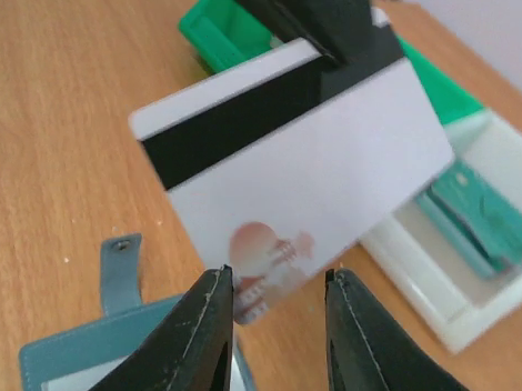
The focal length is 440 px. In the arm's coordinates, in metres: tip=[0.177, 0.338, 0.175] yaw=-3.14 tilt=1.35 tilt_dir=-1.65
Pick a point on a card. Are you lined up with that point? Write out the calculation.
Card: at (282, 156)
Where the gripper would land if it went straight down: (278, 293)
Gap right in the image ≈ -0.005 m
Gap up in the image ≈ 0.026 m
Image right, in the arm's axes = (cos(yaw), sin(yaw)) = (cos(-3.14), sin(-3.14)) = (-1.000, -0.002)
Image up, in the arm's axes = (-sin(yaw), cos(yaw)) = (0.002, -1.000)
Move = gap right * image right + gap up * image up = -0.005 * (-1.000, -0.002) + 0.026 * (0.002, -1.000) = (0.005, -0.026) m
Target = tip + move = (0.177, 0.338) + (0.005, -0.026) = (0.182, 0.312) m
Length of the move = sqrt(0.005^2 + (-0.026)^2) = 0.026 m
Lined up (within 0.02 m)? 0.026 >= 0.02, so no
